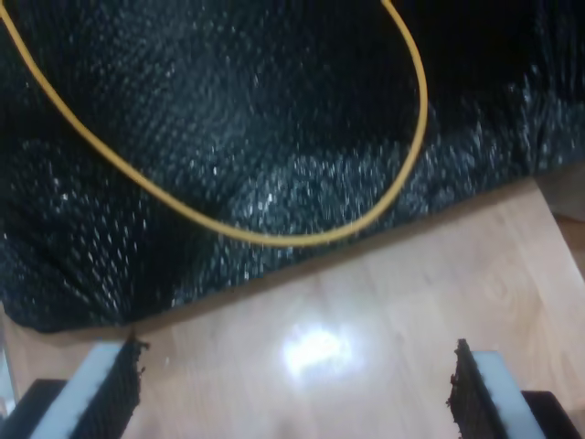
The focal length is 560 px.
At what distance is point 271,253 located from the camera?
15.51 inches

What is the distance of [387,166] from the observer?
16.46 inches

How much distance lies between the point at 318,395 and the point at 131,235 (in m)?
0.17

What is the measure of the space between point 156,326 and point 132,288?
0.03 m

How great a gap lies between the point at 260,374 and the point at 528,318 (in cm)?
19.7

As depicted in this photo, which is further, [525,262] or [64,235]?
[525,262]

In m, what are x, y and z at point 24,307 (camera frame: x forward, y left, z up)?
(0.369, 0.181, -0.059)

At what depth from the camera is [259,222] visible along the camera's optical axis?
0.40 meters

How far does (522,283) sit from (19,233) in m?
0.36

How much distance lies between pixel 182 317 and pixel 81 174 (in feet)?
0.41

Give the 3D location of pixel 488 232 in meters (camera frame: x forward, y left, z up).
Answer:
(0.423, -0.143, -0.012)

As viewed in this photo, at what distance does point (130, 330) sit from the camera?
15.20 inches

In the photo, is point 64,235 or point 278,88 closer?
point 64,235

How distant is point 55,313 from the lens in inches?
14.61

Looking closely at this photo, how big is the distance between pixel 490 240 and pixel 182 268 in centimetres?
22.8

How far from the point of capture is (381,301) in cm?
40.3

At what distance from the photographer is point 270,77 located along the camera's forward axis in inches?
17.06

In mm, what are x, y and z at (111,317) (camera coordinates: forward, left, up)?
(371, 125, -66)

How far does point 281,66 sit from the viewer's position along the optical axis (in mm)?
436

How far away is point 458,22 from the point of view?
46.3 centimetres
